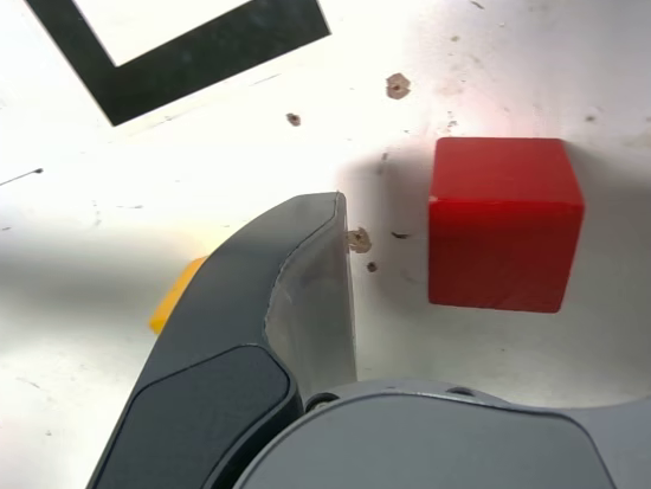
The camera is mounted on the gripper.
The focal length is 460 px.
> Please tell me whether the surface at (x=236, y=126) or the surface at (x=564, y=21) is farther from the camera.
the surface at (x=236, y=126)
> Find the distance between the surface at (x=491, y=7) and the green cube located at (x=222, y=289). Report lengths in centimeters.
green cube not found
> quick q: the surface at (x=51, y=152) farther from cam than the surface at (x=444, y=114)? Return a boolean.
true
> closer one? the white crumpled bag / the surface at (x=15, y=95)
not in the image
